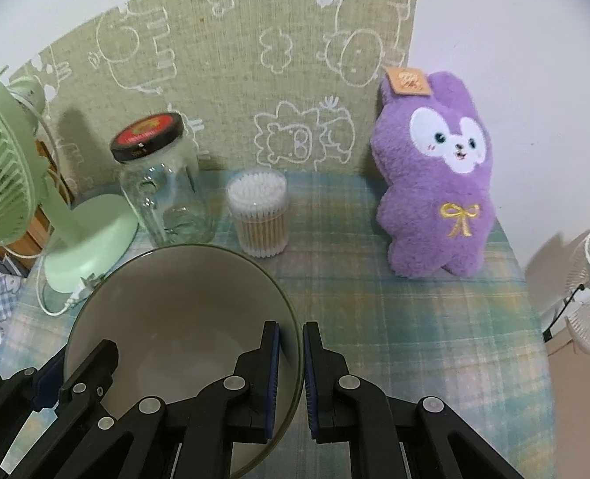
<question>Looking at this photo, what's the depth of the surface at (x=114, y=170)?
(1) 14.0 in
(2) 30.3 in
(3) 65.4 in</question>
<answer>1</answer>
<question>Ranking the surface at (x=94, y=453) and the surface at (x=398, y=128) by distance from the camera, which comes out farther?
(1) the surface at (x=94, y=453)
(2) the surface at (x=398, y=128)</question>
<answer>2</answer>
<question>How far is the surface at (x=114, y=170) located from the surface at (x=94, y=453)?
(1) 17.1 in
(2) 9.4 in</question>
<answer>1</answer>
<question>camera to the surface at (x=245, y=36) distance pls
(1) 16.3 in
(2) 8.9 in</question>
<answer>2</answer>
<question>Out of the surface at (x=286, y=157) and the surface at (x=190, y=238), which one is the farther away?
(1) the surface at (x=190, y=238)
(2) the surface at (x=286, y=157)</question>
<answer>2</answer>
